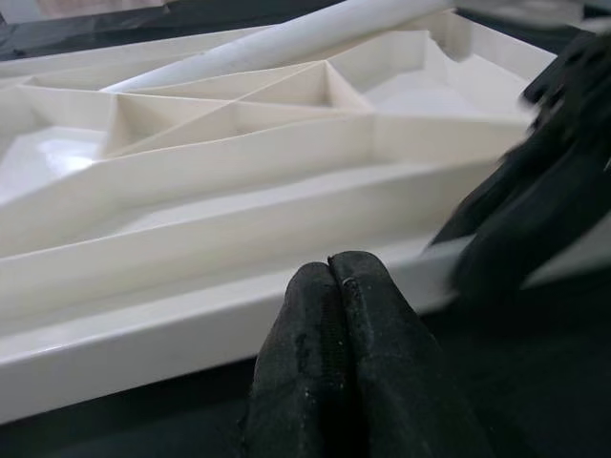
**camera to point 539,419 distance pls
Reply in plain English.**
From where the picture was taken, point 539,419 is about 5.4 in away.

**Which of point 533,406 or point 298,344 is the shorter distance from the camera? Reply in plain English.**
Checking point 533,406 against point 298,344, the one with less depth is point 298,344.

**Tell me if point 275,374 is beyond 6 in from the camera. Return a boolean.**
false

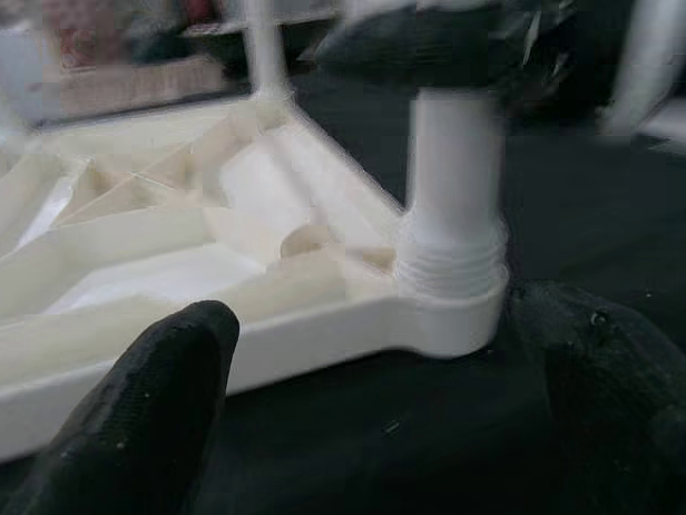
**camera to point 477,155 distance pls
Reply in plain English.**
From where the picture was taken, point 477,155 is about 6.9 in away.

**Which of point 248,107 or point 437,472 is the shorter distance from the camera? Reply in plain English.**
Checking point 248,107 against point 437,472, the one with less depth is point 437,472.

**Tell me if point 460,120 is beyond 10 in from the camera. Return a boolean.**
false

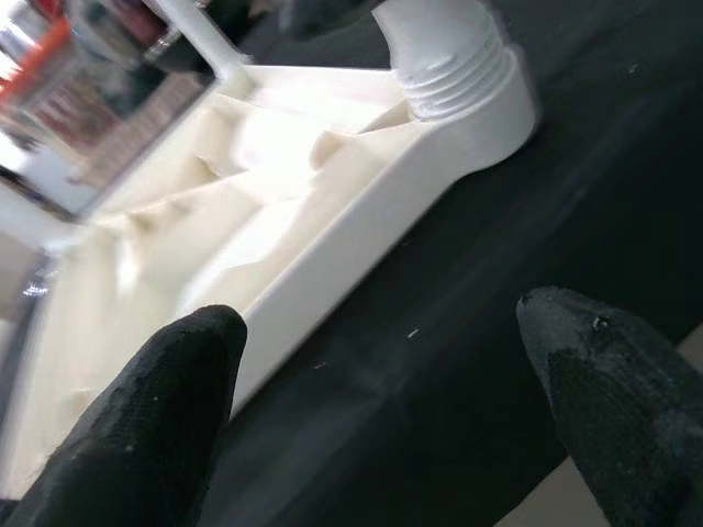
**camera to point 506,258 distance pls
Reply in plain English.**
From where the picture was taken, point 506,258 is about 7.4 in away.

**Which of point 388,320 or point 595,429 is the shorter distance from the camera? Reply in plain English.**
Checking point 388,320 against point 595,429, the one with less depth is point 595,429.

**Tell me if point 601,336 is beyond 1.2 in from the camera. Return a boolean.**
true

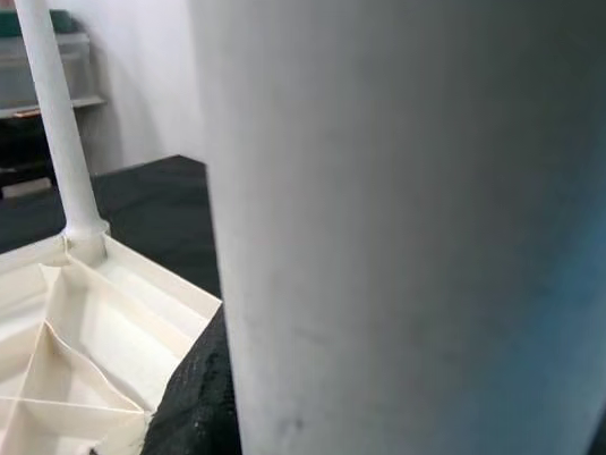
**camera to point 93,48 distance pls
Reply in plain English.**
From where the picture was taken, point 93,48 is about 38.0 in away.

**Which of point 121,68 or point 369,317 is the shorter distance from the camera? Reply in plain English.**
Checking point 121,68 against point 369,317, the one with less depth is point 369,317.

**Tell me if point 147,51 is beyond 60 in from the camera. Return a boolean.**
false

